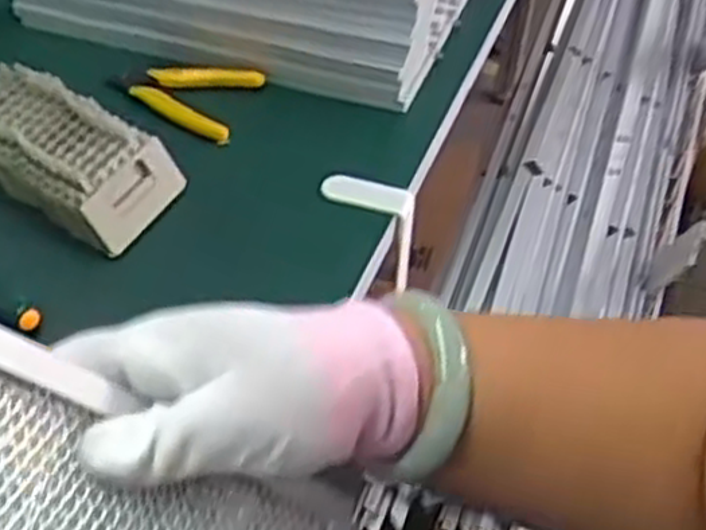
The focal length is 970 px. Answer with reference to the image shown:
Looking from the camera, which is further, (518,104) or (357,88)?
(518,104)

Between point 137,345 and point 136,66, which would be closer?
point 137,345

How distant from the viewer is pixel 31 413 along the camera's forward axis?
0.942 ft

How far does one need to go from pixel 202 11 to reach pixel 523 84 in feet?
1.22

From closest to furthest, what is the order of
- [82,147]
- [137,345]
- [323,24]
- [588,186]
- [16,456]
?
[16,456] → [137,345] → [82,147] → [323,24] → [588,186]

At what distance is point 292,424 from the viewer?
0.31 meters

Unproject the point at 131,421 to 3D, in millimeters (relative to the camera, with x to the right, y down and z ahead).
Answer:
(-71, 50, 302)

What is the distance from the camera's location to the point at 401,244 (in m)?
0.68

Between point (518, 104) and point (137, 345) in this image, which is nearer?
point (137, 345)

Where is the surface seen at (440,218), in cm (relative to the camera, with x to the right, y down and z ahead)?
(14.3, -7.4, 164.8)

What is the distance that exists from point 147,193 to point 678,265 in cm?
42.7

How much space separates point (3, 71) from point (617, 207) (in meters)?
0.53

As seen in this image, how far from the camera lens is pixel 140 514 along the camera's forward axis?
308mm

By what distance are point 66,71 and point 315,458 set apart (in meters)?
0.60

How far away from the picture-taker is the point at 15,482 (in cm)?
28.0

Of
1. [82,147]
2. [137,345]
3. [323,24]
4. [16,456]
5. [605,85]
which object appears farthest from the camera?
[605,85]

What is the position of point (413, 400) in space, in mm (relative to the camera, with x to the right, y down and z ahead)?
(21, 48, 342)

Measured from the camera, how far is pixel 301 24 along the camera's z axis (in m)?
0.73

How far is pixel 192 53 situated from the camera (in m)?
0.77

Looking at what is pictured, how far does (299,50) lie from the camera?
0.74 metres

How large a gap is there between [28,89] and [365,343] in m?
0.43

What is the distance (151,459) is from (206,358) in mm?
39

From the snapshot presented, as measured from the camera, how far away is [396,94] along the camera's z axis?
0.73 metres
